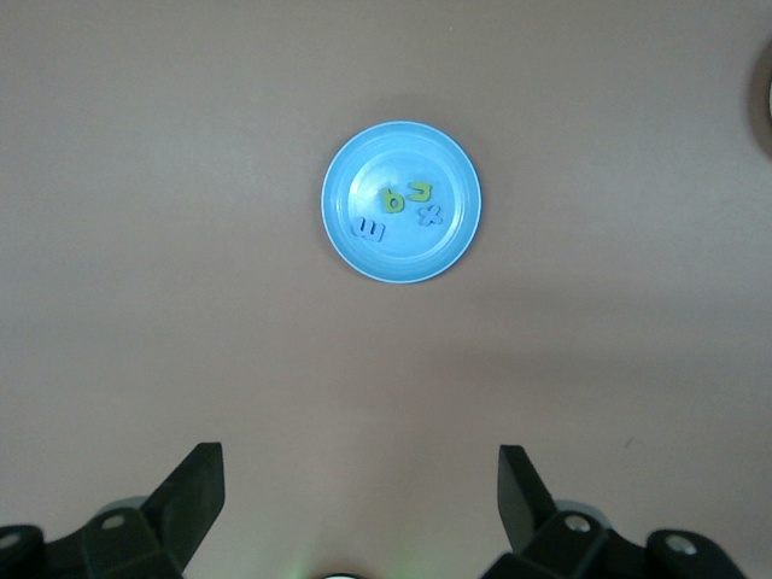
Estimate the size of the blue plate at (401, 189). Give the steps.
Actual size ~ 19.9 cm
Edge pixels: (344, 259), (458, 145)
Size in pixels = sqrt((458 - 344)**2 + (259 - 145)**2) = 161 px
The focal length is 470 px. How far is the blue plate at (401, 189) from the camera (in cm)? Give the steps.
Distance from the camera = focal length * actual size / size in pixels = 470 * 19.9 / 161 = 58.1 cm
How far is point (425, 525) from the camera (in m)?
0.676
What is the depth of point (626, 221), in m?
0.603
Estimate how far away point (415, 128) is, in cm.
57.3
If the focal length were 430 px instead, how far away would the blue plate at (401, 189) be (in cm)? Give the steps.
Distance from the camera = focal length * actual size / size in pixels = 430 * 19.9 / 161 = 53.1 cm
